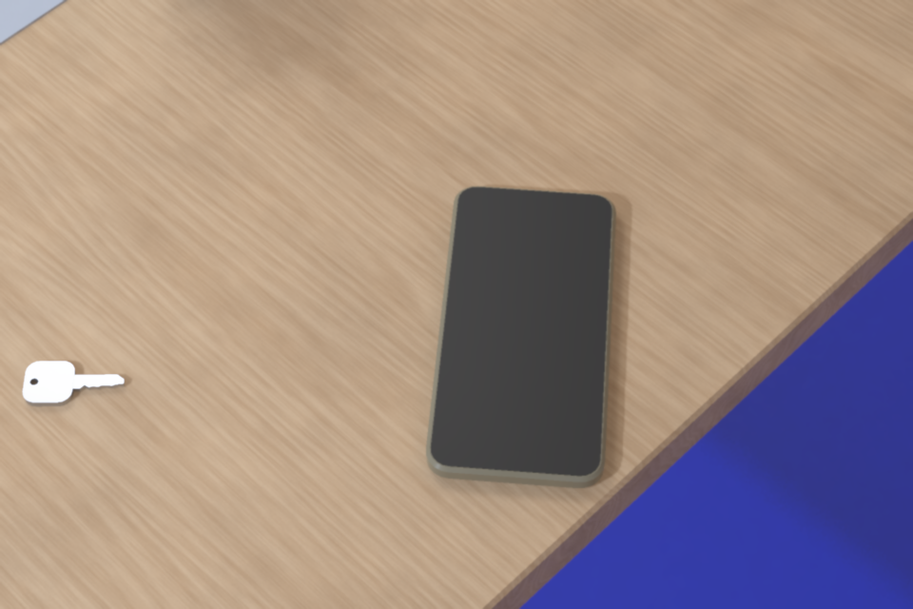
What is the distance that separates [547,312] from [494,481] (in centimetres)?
8.6

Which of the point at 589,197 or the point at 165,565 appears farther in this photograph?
the point at 589,197

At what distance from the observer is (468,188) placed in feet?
2.767

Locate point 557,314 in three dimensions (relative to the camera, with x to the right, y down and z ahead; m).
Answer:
(0.045, 0.004, 0.801)

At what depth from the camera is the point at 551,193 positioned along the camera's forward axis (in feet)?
2.762

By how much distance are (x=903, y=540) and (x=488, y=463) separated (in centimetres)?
92.2

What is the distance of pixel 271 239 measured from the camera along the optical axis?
0.836 m

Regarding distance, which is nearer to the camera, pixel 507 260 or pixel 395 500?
pixel 395 500

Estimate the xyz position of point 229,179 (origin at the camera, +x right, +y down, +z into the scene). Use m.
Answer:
(-0.107, -0.059, 0.857)

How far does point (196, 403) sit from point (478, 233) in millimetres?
151

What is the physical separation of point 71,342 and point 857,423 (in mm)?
1012

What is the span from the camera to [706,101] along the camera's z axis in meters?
0.887

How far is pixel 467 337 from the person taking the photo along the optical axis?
2.604 feet

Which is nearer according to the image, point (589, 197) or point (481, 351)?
point (481, 351)

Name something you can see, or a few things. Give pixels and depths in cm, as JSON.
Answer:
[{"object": "phone", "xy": [524, 339], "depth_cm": 79.3}]

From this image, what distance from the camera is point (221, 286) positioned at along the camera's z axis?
82.0cm

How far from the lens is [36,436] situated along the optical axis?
77.3 cm

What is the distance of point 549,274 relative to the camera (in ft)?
2.671
